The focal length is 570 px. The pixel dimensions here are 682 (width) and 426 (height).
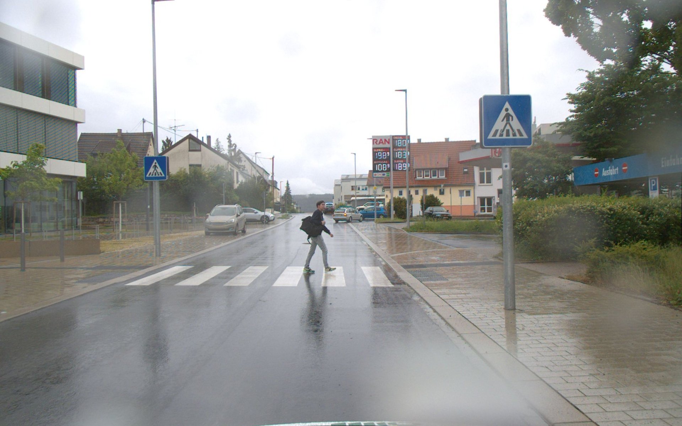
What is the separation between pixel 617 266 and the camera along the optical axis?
10.6 metres

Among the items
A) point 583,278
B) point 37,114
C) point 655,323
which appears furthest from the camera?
point 37,114

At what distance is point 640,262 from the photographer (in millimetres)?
10436

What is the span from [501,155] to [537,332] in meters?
37.9

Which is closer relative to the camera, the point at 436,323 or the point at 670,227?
the point at 436,323

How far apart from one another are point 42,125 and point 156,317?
30.8m

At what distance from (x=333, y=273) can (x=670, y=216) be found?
926 centimetres

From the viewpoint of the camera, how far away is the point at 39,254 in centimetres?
1831

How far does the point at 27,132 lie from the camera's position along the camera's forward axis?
4153 centimetres

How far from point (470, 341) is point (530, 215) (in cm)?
1025

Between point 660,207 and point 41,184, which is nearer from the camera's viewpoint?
point 660,207

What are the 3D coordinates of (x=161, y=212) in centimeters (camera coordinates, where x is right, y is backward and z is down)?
(-2036, -6297, 29)

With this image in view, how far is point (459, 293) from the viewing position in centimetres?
1024

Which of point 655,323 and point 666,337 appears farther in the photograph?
point 655,323

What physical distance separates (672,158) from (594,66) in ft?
61.4

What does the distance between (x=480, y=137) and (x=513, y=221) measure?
28.5 ft

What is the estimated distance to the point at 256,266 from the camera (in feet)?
50.4

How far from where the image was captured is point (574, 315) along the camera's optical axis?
793cm

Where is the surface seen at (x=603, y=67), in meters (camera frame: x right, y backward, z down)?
(3.67, -8.19, -1.93)

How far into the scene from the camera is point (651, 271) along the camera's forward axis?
1013cm

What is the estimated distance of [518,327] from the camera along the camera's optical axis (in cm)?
796

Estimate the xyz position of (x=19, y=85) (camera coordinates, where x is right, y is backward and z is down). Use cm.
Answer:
(-2342, -4103, -846)

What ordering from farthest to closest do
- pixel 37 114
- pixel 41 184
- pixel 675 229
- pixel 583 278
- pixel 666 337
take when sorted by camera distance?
1. pixel 37 114
2. pixel 41 184
3. pixel 675 229
4. pixel 583 278
5. pixel 666 337
